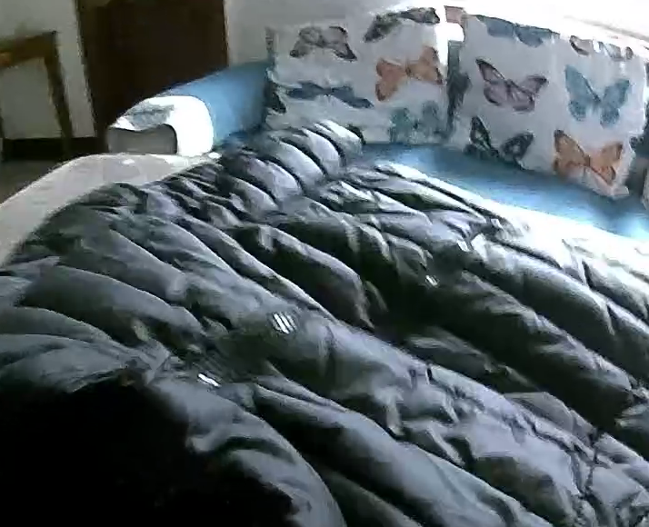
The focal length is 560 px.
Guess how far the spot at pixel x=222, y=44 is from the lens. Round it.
That's 2.2 metres.

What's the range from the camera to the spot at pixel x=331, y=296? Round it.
It's about 0.3 metres away.

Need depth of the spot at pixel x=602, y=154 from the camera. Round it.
Somewhere near 1.6 metres.

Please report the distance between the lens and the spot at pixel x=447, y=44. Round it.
The camera is 1.8 metres from the spot at pixel x=447, y=44.

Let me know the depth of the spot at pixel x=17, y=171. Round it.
Around 2.6 metres.

